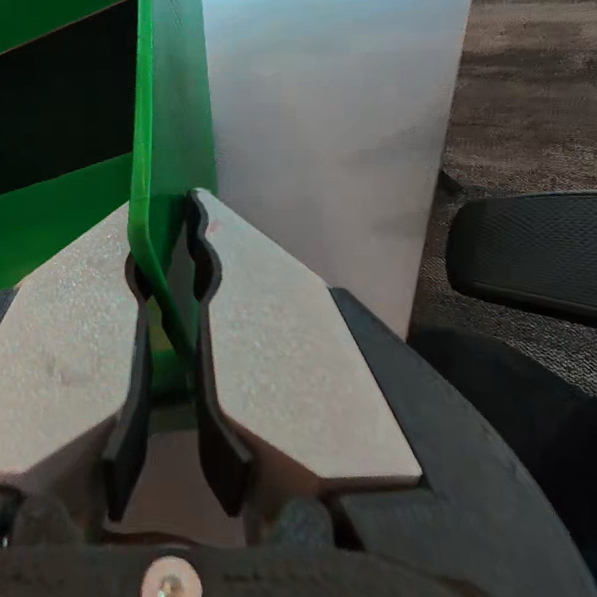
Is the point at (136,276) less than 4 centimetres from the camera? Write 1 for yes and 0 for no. 0
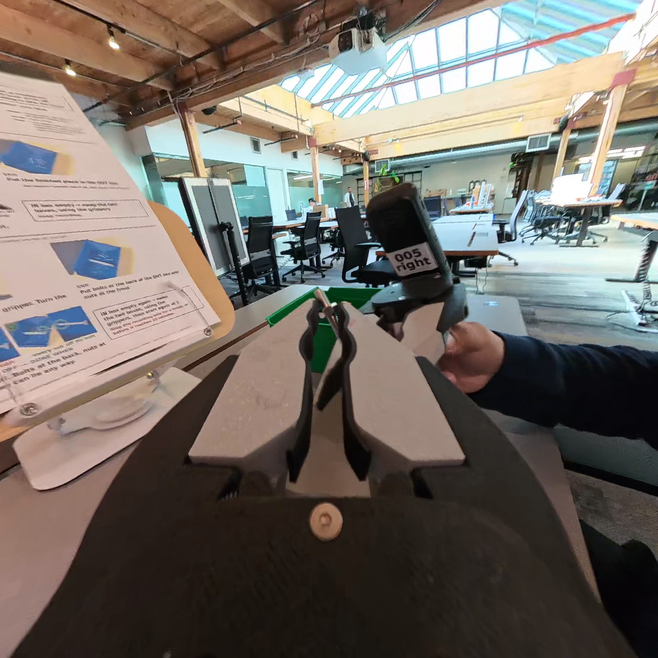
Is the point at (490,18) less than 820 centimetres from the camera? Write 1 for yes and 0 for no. 1
